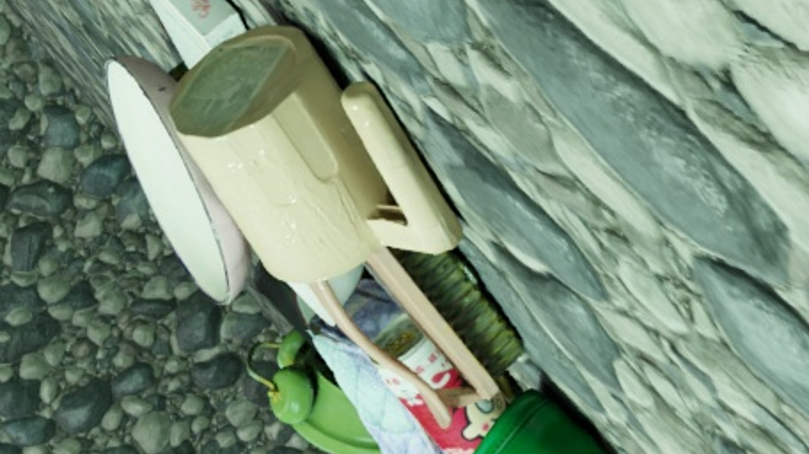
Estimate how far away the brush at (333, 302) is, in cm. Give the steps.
Edge pixels: (321, 282), (517, 357)
Actual size parallel to the image plane ≈ 11.3 cm
Apparent size = sqrt((517 - 321)^2 + (357 - 282)^2) = 210 px
Focal length ≈ 1630 px
Distance = focal length * actual size / apparent size = 1630 * 11.3 / 210 = 87.7 cm
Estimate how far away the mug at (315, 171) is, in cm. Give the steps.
Edge pixels: (224, 41), (367, 263)
Actual size parallel to the image plane ≈ 12.9 cm
Apparent size = sqrt((367 - 224)^2 + (263 - 41)^2) = 264 px
Distance = focal length * actual size / apparent size = 1630 * 12.9 / 264 = 79.6 cm
